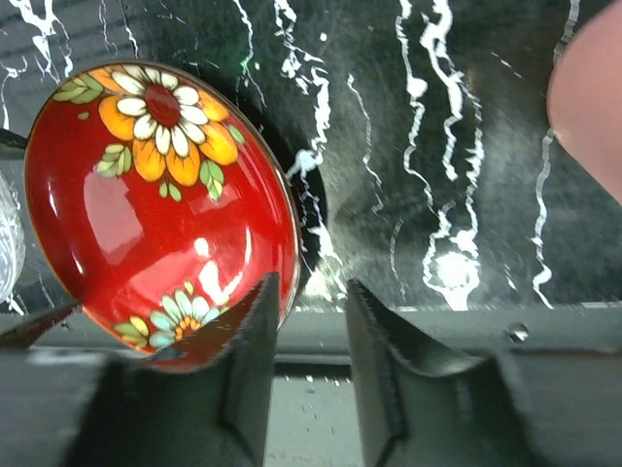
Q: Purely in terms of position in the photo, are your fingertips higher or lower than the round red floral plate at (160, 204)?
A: Lower
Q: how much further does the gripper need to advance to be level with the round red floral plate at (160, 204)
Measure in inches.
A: 2.4 inches
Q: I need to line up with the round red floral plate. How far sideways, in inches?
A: Left 3.1 inches
